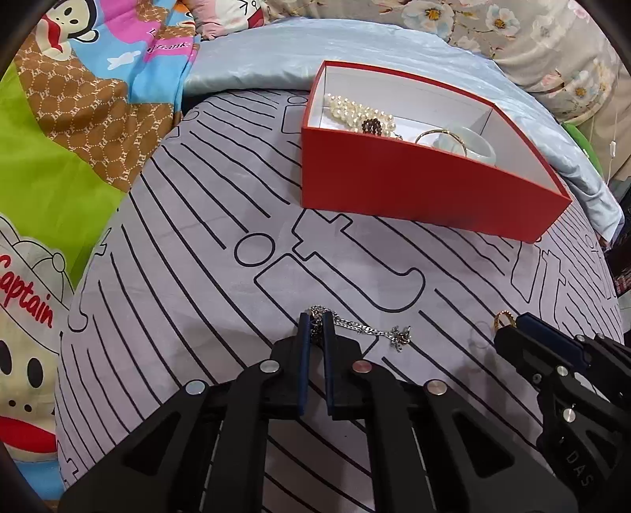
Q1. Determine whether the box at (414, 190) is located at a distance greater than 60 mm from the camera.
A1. yes

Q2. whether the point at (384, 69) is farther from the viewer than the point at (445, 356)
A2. yes

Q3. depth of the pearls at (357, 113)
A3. approx. 220 mm

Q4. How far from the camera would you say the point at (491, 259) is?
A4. approx. 157 mm

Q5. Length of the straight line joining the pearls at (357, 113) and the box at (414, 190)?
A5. approx. 134 mm

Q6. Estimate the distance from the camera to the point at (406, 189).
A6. approx. 144 mm

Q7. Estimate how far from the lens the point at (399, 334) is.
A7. approx. 130 mm

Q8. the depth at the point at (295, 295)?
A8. approx. 138 mm

